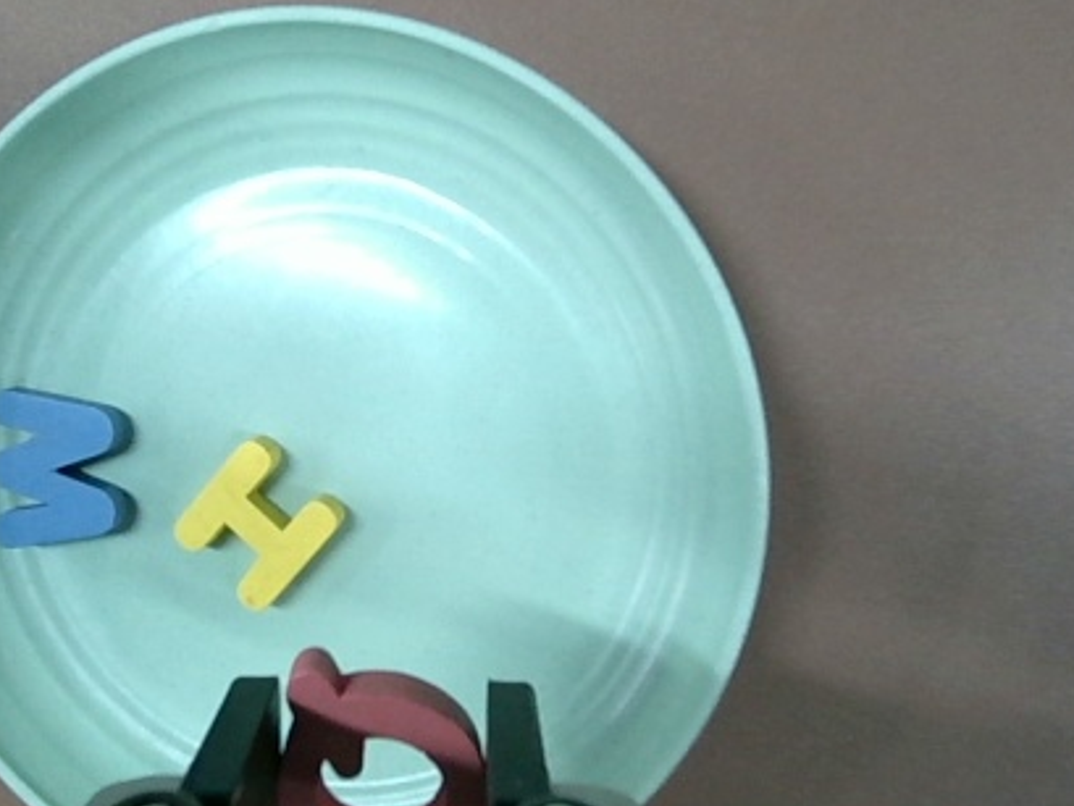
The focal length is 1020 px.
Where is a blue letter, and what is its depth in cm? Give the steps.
Location: (77, 431)
Endpoints: (63, 397), (63, 542)
Size in pixels = 542 - 397 = 145 px
True size ≈ 3.5 cm
Distance from the camera = focal length * true size / size in pixels = 1020 * 3.5 / 145 = 24.6 cm
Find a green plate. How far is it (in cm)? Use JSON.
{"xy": [340, 234], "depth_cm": 23.4}
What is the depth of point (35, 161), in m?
0.23
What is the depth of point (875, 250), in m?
0.22
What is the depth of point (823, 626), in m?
0.23
